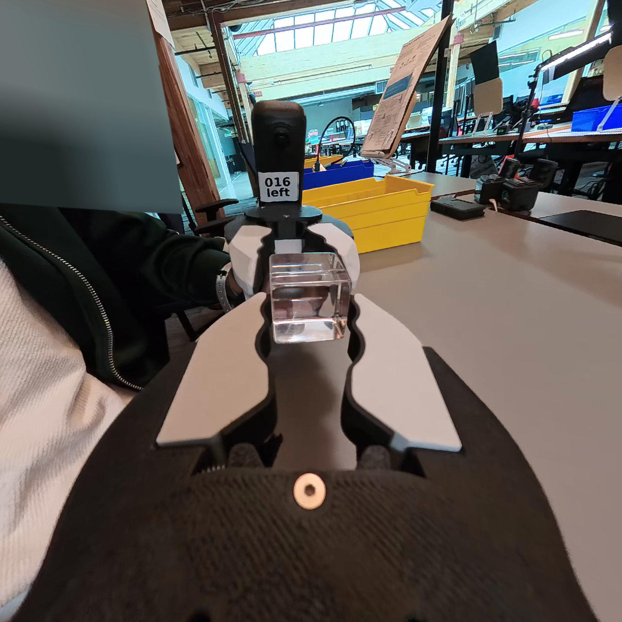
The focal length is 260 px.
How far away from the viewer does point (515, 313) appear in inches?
11.77

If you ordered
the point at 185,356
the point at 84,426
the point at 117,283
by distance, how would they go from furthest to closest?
the point at 117,283 > the point at 84,426 > the point at 185,356

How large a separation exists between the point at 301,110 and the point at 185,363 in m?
0.219

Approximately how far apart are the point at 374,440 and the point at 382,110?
1.492 meters

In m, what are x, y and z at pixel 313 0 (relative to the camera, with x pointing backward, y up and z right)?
(-4.303, 5.125, 0.035)

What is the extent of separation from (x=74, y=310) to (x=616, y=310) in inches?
21.62

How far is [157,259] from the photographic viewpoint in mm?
346

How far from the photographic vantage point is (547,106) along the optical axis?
13.456 ft

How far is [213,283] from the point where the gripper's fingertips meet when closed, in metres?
0.236

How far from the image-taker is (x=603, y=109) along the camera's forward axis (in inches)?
57.38

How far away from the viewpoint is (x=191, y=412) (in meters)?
0.069

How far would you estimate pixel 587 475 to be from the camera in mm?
164

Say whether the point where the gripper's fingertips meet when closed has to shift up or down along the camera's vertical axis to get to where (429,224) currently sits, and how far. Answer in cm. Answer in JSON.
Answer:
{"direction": "up", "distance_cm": 19.2}

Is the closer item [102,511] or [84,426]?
[102,511]

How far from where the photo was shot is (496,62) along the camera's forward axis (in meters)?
1.912

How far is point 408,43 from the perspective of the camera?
1.128 metres

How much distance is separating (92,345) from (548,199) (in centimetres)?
90.0

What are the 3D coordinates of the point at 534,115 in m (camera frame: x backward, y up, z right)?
(-2.146, 1.610, 1.840)

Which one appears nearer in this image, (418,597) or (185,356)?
(418,597)

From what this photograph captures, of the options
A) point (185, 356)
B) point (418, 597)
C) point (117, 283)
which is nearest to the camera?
point (418, 597)

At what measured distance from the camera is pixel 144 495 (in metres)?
0.053

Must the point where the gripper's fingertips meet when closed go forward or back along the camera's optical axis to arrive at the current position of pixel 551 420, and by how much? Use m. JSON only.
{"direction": "forward", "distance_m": 0.049}

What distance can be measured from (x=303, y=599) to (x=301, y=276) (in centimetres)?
10.8

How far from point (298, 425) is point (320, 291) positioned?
0.146m

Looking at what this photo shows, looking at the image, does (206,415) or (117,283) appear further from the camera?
(117,283)

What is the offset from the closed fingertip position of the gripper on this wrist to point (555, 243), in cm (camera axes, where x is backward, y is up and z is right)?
(-27.9, 10.2, 39.8)

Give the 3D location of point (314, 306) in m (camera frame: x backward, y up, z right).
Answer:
(-0.127, 0.002, 0.002)
